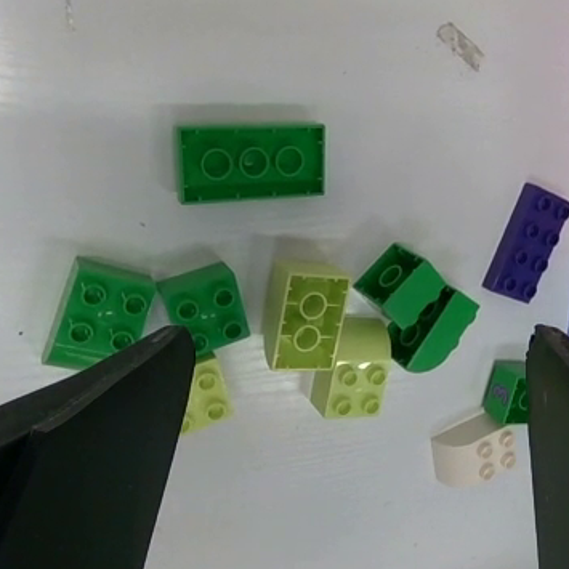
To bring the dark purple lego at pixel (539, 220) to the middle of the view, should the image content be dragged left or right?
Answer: Left
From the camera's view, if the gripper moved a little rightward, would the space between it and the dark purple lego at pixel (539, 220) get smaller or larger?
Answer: Smaller
